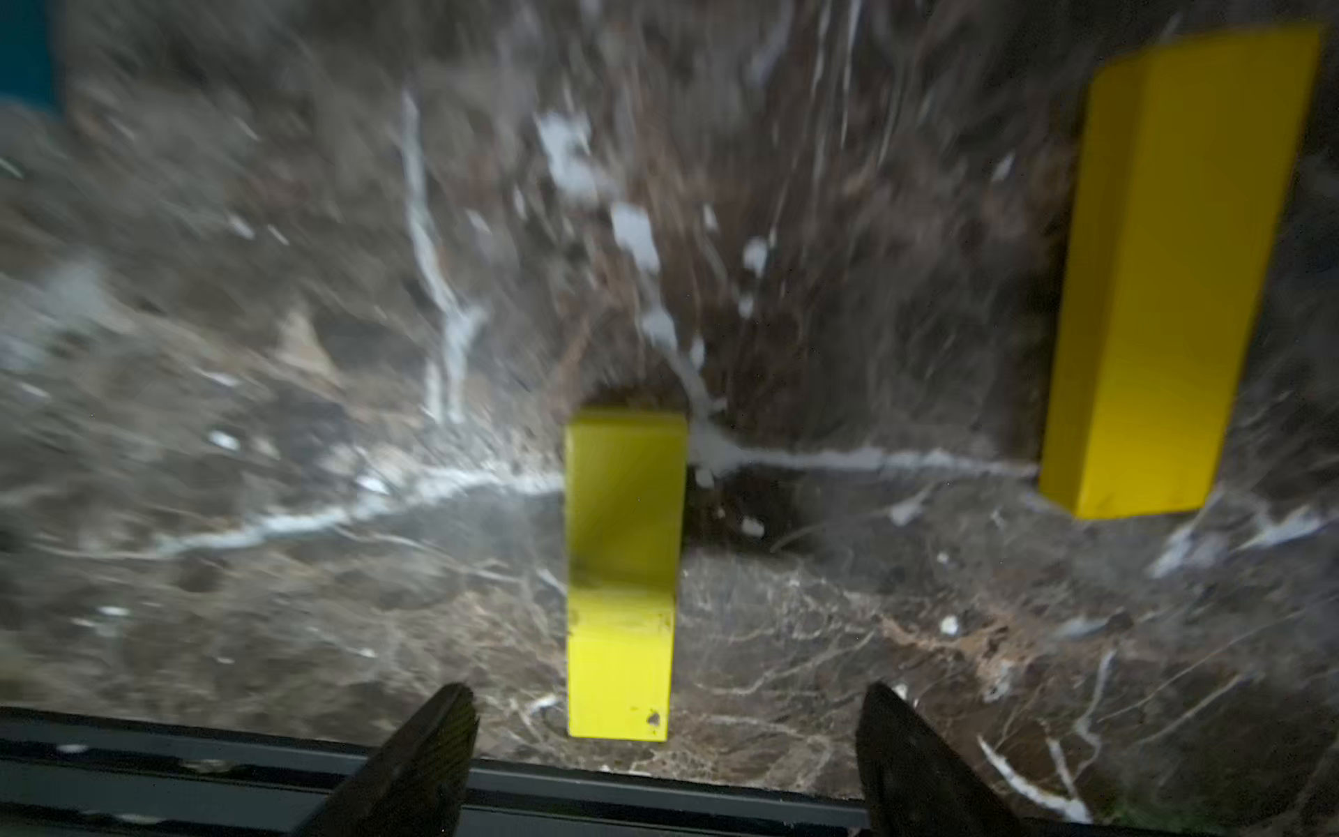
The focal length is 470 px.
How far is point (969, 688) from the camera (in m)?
0.147
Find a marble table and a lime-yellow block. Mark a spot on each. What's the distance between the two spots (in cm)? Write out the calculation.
Marble table: pixel (217, 363), depth ≈ 11.9 cm
Lime-yellow block: pixel (624, 571), depth ≈ 11.9 cm
Difference in the image plane ≈ 11.5 cm
Depth difference = 11.9 - 11.9 = 0.0 cm
Straight-line distance = √(difference in the image plane² + depth difference²) = √(11.5² + 0.0²) = 11.5 cm
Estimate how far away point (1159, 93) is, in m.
0.087
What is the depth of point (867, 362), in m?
0.116
